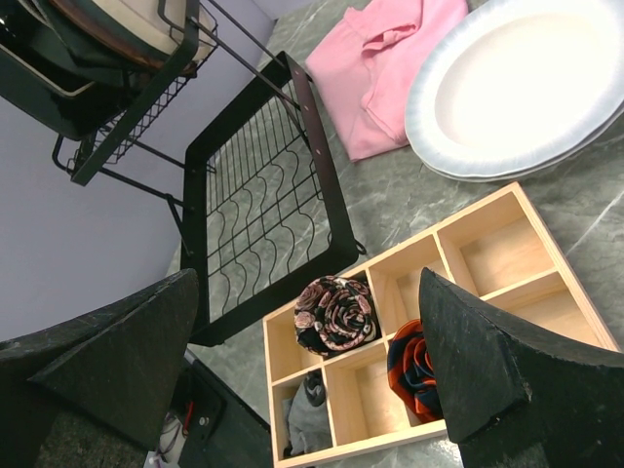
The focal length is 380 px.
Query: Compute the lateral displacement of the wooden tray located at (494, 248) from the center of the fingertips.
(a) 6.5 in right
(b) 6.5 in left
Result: a
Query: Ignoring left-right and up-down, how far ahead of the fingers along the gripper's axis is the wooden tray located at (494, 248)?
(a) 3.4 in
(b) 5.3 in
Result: b
